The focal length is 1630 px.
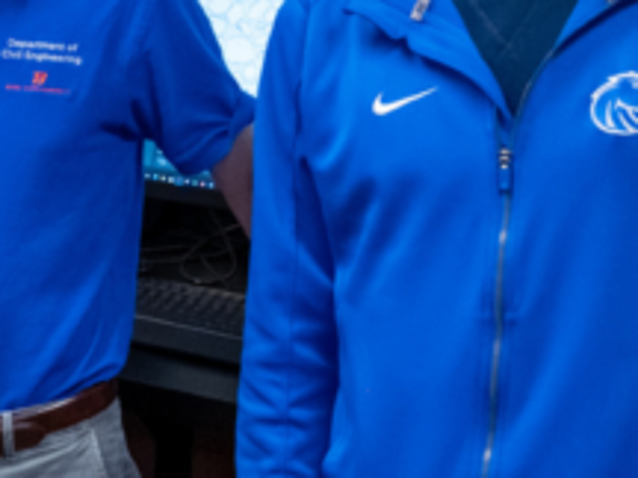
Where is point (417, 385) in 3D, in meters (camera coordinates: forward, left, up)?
(1.29, -0.08, -0.12)

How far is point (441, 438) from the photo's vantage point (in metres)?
1.28

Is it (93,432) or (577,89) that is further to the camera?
(93,432)

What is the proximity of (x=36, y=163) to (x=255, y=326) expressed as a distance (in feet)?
1.19

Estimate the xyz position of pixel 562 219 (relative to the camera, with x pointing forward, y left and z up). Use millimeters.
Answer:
(1246, -185, 15)

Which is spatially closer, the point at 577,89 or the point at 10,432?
the point at 577,89

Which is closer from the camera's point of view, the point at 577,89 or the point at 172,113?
the point at 577,89

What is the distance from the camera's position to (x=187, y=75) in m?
1.70

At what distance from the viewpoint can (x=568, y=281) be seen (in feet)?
4.10

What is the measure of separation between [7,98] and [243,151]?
258 millimetres

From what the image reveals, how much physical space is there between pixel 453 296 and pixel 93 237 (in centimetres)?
54

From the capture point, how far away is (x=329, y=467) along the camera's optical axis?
1.36 meters

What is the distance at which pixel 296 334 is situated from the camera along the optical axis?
4.58 ft

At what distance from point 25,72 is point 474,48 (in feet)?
1.87

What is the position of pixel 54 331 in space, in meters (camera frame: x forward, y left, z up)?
(1.68, 0.27, -0.10)

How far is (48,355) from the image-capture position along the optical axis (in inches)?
65.7

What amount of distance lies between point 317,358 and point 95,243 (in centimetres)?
39

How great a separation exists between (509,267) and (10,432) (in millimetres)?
639

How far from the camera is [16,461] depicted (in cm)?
167

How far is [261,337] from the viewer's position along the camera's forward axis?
1.41 metres

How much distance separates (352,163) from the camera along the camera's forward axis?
4.29 feet
